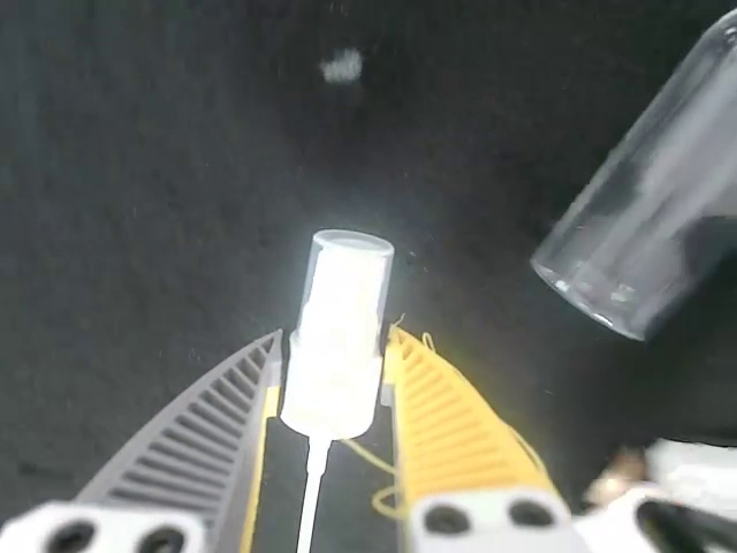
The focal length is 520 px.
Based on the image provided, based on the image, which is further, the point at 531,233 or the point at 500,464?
the point at 531,233

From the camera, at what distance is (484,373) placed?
0.680ft

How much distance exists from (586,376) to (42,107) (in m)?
0.216

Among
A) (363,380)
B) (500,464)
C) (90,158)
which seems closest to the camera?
(500,464)

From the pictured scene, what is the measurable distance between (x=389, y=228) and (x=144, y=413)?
0.123 m

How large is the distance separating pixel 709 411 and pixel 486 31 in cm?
17.2

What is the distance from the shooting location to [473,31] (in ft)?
0.523

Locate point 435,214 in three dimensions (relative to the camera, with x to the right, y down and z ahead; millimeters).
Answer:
(28, -19, 183)

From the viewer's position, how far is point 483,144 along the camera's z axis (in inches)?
6.78

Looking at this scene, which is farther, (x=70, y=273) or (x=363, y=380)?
(x=70, y=273)

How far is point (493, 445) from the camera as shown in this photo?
92 mm

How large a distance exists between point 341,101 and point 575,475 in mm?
180

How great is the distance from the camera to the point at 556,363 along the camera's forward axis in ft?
0.670

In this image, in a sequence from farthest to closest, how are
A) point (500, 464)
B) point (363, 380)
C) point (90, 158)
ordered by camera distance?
1. point (90, 158)
2. point (363, 380)
3. point (500, 464)

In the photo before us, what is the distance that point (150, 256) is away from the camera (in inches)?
7.34

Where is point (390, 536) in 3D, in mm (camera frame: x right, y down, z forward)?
(16, 120, 235)

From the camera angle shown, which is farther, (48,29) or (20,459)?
(20,459)

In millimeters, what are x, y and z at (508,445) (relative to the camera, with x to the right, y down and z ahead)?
(27, 31, 92)

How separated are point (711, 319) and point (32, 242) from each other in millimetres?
248

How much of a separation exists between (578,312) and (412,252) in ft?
0.218

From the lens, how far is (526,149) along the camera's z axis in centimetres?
17.3

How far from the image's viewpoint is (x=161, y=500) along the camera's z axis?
79 millimetres

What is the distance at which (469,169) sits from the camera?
0.176 m
